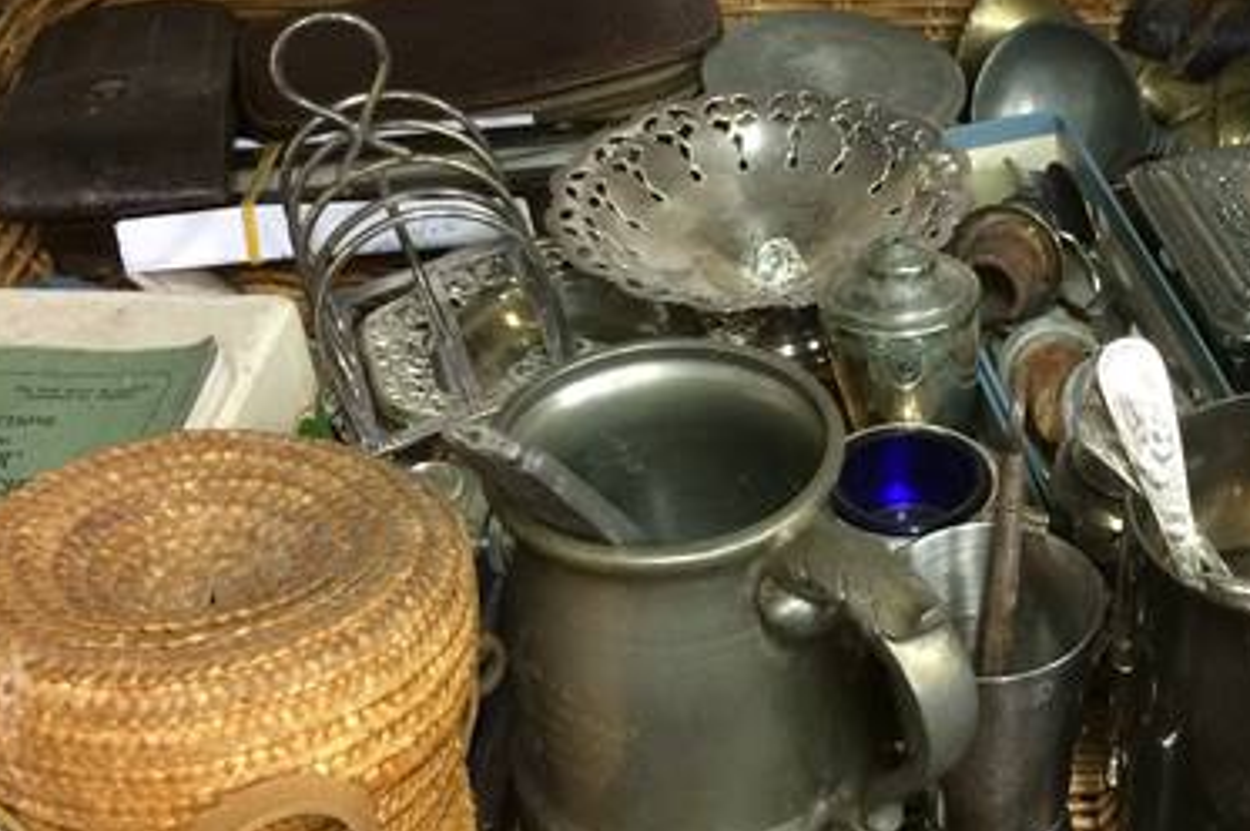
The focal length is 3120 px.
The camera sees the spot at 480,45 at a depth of 90.8 cm.
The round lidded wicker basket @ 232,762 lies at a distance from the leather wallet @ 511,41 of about 38.7 cm.
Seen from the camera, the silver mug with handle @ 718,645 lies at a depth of 63.6 cm.
